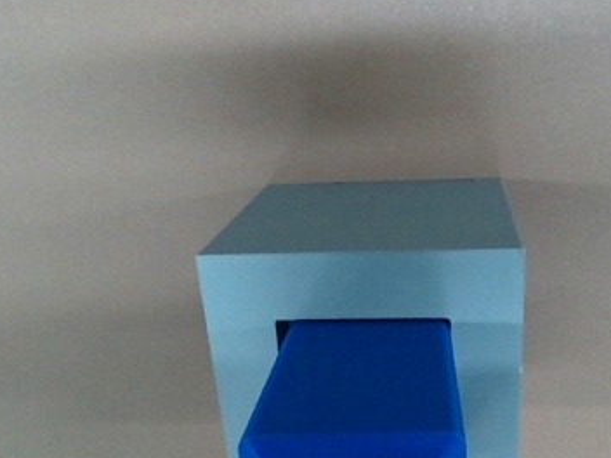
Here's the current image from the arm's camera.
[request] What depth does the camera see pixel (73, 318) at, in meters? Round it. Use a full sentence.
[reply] In camera coordinates, pixel (73, 318) has a depth of 0.30 m.
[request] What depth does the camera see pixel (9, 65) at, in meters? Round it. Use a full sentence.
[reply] In camera coordinates, pixel (9, 65) has a depth of 0.27 m.
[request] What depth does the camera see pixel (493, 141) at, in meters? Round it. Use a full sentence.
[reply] In camera coordinates, pixel (493, 141) has a depth of 0.24 m.
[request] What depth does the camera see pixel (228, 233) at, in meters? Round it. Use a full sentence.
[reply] In camera coordinates, pixel (228, 233) has a depth of 0.21 m.
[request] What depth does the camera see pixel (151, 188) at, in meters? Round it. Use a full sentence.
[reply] In camera coordinates, pixel (151, 188) has a depth of 0.27 m.
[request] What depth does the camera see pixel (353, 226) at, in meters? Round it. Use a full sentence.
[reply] In camera coordinates, pixel (353, 226) has a depth of 0.20 m.
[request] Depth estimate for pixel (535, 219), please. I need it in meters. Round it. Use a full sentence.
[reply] The distance from the camera to pixel (535, 219) is 0.25 m.
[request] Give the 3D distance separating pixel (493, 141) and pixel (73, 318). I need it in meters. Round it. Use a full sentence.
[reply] The direct distance between pixel (493, 141) and pixel (73, 318) works out to 0.19 m.
